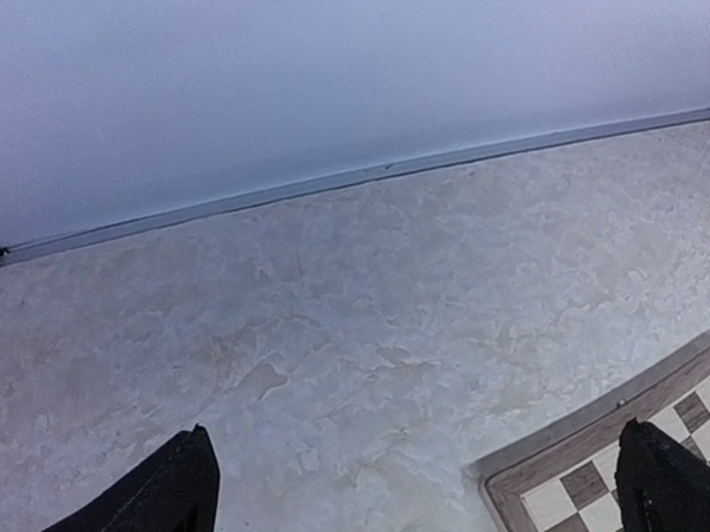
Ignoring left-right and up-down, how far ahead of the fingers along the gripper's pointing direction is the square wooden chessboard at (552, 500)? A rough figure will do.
Around 0.12 metres to go.
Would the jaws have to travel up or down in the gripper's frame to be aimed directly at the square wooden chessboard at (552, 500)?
It's down.
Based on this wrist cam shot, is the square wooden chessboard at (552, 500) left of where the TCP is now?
No.
